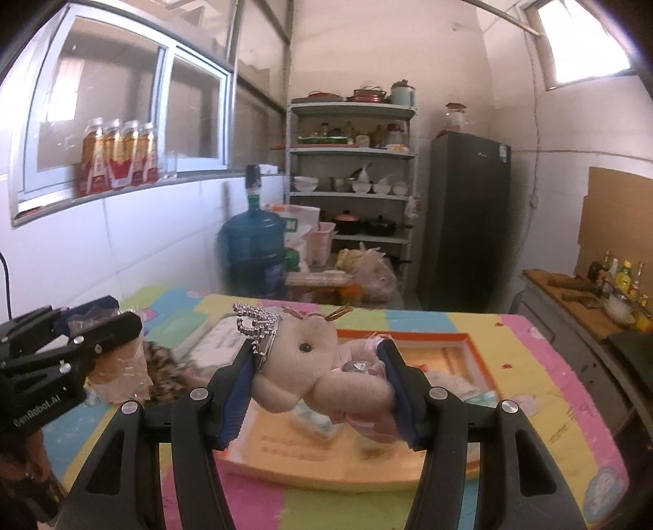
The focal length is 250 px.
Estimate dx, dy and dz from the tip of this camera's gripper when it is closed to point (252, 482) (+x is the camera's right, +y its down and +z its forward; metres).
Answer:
(-0.066, 0.154, 0.042)

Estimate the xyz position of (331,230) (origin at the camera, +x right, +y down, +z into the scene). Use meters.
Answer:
(0.061, -0.289, 1.480)

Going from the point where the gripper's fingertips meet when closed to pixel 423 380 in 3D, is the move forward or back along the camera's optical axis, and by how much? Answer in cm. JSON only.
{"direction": "back", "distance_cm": 4.6}

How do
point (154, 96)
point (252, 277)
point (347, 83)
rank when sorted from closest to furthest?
point (154, 96) < point (252, 277) < point (347, 83)

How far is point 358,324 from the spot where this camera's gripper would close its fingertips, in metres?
0.318

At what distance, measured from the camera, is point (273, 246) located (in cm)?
104.0

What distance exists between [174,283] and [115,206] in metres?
0.339

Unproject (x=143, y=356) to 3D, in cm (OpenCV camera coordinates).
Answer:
(-12.3, 5.4, 13.6)

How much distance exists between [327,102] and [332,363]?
2032 mm

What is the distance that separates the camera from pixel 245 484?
0.554 feet

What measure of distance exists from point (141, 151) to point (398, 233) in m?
1.865

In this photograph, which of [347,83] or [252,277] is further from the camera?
[347,83]

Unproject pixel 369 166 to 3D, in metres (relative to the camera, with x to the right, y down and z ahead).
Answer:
(0.417, -0.974, 1.996)

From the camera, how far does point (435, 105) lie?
1.723 m

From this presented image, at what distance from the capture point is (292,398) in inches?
3.74

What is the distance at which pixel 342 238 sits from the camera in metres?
1.967

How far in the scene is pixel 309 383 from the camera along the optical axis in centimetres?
9.6

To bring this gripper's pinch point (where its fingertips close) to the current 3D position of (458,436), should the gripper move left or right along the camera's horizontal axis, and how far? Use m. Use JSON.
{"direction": "right", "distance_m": 0.037}

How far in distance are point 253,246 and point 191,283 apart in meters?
0.306

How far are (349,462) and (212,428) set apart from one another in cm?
19.9

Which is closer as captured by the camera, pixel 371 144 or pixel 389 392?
pixel 389 392

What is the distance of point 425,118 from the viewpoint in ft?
5.878

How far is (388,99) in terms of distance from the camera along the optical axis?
5.262 ft

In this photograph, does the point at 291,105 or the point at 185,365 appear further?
the point at 291,105

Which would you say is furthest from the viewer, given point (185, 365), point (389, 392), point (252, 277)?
point (252, 277)

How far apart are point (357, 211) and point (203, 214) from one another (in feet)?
5.041

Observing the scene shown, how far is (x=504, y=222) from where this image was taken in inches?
59.70
